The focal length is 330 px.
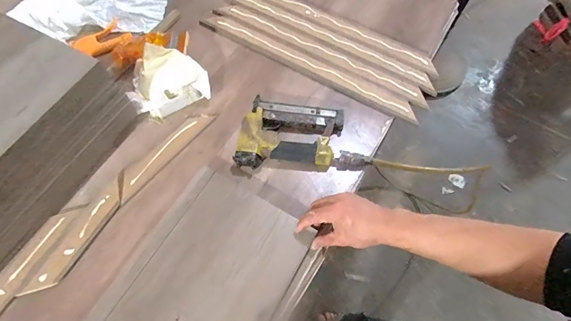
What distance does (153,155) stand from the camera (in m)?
0.623

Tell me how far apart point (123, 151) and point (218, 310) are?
0.339 metres

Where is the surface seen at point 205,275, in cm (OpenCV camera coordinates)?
(-12.2, 17.7, 51.4)

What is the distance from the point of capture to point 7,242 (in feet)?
1.694

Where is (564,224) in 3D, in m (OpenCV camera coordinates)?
(1.286, 0.296, 1.542)

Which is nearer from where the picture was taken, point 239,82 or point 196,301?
point 196,301

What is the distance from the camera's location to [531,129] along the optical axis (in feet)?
5.783

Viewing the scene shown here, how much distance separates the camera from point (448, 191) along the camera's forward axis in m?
1.574

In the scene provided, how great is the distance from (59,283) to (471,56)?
2.201 m

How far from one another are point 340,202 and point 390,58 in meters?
0.386

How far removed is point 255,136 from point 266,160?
48 millimetres

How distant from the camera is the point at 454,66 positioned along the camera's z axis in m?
1.892

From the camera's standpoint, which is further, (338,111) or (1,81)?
(338,111)

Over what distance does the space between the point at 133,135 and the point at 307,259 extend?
40.0cm

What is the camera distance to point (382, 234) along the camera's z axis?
1.603ft

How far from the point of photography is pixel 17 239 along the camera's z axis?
53.2 centimetres

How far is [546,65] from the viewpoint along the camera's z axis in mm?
1905

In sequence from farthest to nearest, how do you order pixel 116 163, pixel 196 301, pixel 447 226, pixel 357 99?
pixel 357 99 > pixel 116 163 > pixel 196 301 > pixel 447 226

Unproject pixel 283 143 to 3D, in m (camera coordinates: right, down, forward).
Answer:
(-0.003, -0.031, 0.622)

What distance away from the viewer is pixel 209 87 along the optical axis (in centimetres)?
67.6

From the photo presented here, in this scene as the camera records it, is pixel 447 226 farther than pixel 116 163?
No

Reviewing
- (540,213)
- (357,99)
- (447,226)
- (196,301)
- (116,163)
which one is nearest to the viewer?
(447,226)
